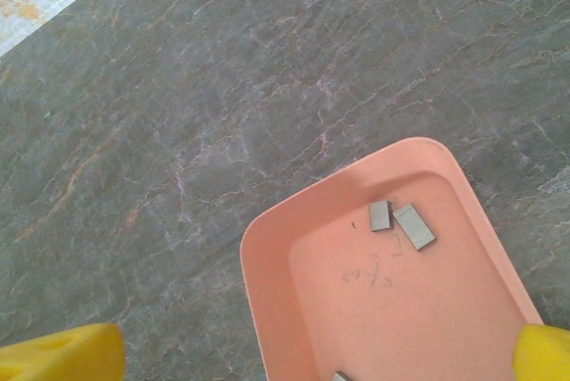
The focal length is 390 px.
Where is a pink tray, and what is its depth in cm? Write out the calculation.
Position in the image: (425, 323)
Opposite edges: (259, 339), (518, 277)
Size in the image = √((518 - 259)² + (339 - 277)²) = 266 px
True size ≈ 13.2 cm
Distance = focal length · true size / size in the image = 390 · 13.2 / 266 = 19.4 cm
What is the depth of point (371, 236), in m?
0.239
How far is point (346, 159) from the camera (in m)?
0.263
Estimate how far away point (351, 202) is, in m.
0.239
